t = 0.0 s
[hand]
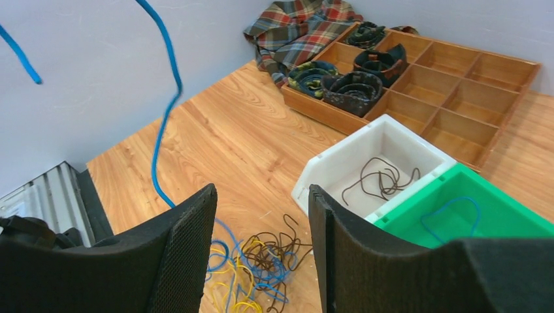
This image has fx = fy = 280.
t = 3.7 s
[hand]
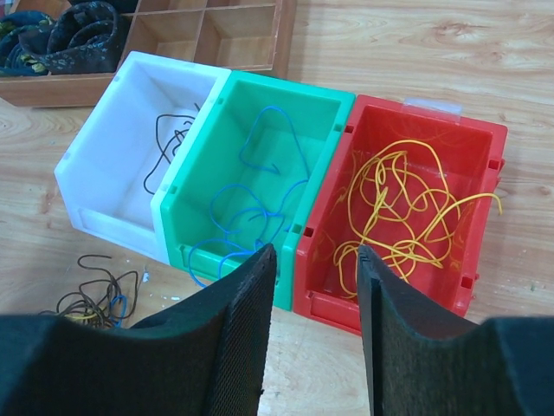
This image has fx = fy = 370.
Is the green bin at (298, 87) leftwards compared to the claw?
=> yes
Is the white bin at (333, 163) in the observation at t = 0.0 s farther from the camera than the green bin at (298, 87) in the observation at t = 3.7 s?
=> yes
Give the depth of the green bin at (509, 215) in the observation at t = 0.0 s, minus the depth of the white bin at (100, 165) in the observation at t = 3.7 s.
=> -2.3 inches
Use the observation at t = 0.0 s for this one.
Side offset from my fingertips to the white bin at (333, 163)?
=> 3.6 inches to the right
